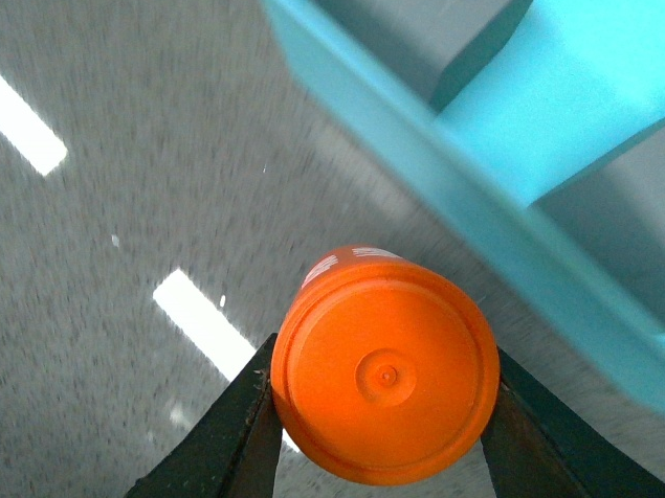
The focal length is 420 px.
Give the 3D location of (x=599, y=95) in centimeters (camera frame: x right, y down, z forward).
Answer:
(16.8, -9.7, 26.0)

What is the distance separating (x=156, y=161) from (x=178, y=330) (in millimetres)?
109

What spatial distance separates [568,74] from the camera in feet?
0.864

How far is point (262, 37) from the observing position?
10.94 inches

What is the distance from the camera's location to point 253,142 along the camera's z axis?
26.7 cm

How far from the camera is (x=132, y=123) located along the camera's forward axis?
27.2 centimetres

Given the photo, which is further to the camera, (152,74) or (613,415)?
(152,74)

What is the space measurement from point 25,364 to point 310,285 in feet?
0.827

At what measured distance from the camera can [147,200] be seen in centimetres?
26.4

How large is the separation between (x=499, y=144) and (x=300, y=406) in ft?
0.757

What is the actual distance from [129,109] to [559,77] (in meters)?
0.279

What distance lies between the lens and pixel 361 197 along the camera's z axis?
0.260 metres

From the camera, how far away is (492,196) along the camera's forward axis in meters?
0.159

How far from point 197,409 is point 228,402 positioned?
193 millimetres

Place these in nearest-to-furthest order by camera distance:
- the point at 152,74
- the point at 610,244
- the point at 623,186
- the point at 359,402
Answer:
the point at 359,402 < the point at 623,186 < the point at 610,244 < the point at 152,74

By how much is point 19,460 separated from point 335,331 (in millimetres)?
269

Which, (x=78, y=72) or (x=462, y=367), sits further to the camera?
(x=78, y=72)

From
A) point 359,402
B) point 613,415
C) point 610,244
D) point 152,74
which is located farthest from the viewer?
point 152,74

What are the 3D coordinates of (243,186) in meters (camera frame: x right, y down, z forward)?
(-0.056, -0.039, 0.263)

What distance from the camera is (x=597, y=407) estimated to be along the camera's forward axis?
0.238 m

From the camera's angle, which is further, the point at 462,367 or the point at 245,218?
the point at 245,218

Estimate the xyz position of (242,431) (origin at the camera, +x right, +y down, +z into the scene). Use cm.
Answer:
(-1.5, 2.9, 6.7)

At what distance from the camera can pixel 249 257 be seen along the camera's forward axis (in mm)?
256
